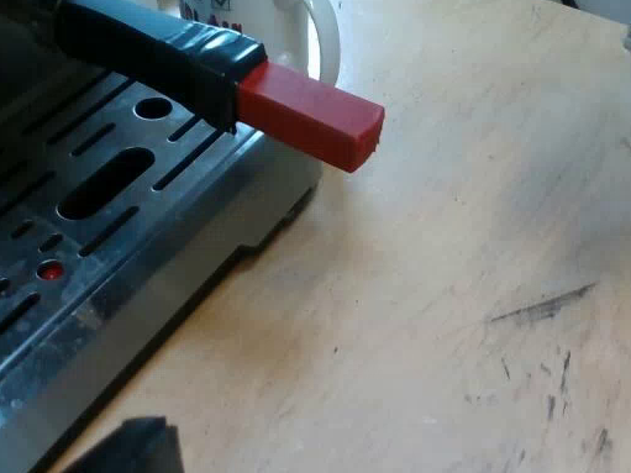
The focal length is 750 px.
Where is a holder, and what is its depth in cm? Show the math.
Location: (308, 113)
Opposite edges: (193, 112), (233, 31)
Apparent span = sqrt((233 - 193)^2 + (112 - 31)^2) = 90 px
Real span ≈ 3.0 cm
Distance from the camera = focal length * real span / apparent span = 750 * 3.0 / 90 = 25.0 cm
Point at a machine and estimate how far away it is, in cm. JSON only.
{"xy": [99, 243], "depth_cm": 32.6}
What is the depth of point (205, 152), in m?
0.367
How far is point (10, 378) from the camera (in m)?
0.279
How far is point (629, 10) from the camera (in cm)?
112.7
